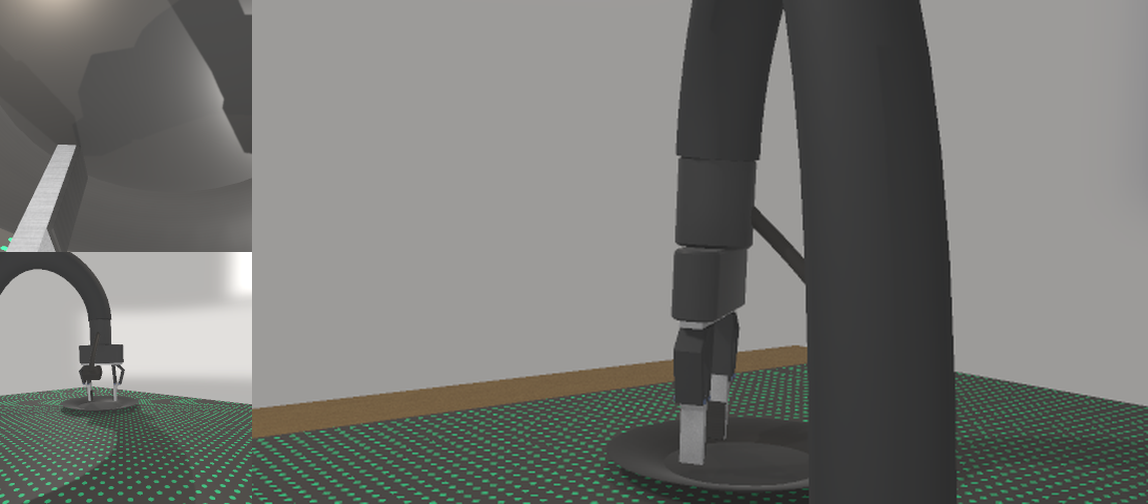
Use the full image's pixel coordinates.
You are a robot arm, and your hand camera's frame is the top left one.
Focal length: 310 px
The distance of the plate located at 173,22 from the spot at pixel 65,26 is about 3.7 centimeters.
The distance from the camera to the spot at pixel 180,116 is 12.7 centimeters.
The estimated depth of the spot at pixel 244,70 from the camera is 10.7 centimeters.
